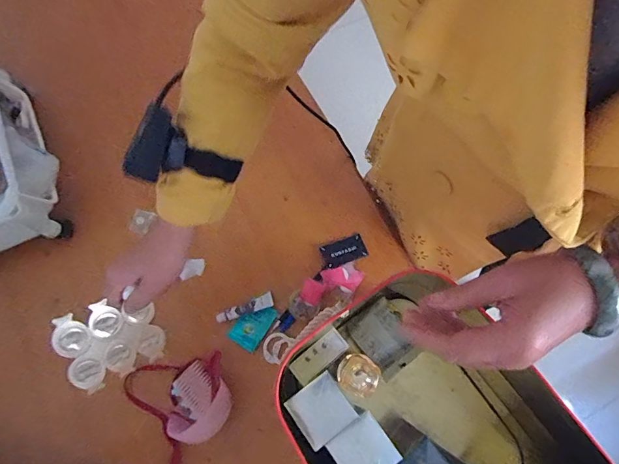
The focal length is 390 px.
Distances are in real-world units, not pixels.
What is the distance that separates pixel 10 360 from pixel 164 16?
37.48 inches

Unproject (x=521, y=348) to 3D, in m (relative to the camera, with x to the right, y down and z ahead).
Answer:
(0.136, 0.075, 0.245)

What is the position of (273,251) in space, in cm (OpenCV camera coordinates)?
(-5.8, 3.3, 64.9)

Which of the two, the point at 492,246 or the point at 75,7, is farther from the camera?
the point at 75,7

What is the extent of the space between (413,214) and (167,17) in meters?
1.019

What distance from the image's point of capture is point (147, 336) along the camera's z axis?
0.487 metres

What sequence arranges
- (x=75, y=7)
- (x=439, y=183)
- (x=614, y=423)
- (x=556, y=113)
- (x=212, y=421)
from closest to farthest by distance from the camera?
(x=556, y=113)
(x=439, y=183)
(x=212, y=421)
(x=75, y=7)
(x=614, y=423)

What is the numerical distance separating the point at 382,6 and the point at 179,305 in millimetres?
503

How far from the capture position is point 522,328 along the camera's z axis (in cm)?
25.0

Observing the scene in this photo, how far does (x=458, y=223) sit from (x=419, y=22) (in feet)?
1.037

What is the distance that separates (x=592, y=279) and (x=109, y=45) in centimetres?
114.4

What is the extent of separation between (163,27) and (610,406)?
1.788m

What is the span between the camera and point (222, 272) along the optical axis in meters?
0.624

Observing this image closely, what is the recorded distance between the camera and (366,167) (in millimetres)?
753

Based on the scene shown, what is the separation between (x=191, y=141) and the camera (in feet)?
1.244

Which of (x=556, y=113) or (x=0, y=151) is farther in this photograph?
(x=0, y=151)

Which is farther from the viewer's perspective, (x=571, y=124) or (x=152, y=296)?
(x=152, y=296)

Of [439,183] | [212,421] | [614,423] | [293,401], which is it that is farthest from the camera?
[614,423]

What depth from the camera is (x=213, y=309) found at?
602 millimetres

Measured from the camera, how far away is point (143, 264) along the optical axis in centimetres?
43.1

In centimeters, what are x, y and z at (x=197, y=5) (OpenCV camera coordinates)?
(-33.6, -68.9, 121.5)

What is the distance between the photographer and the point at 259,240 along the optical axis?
0.650m

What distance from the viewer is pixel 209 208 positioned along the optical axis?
1.363ft
